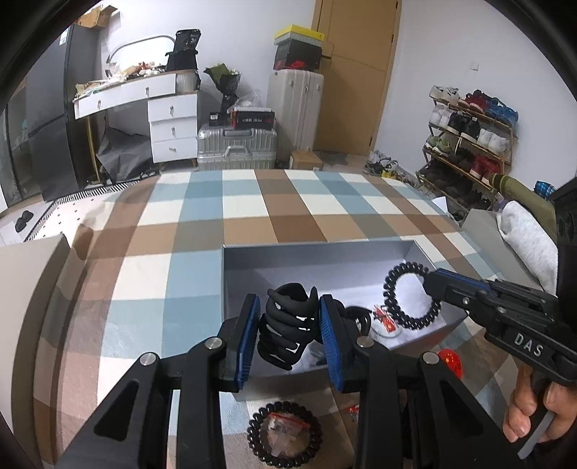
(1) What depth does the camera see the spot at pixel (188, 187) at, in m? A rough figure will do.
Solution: 0.35 m.
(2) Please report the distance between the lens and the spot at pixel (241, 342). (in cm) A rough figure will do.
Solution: 8 cm.
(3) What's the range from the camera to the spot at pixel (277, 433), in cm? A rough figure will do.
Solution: 11 cm.
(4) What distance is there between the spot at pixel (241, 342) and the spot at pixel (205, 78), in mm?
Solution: 1922 mm.
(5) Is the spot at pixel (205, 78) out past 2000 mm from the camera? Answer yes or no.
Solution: No.
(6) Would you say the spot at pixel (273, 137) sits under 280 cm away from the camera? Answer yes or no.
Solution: Yes.
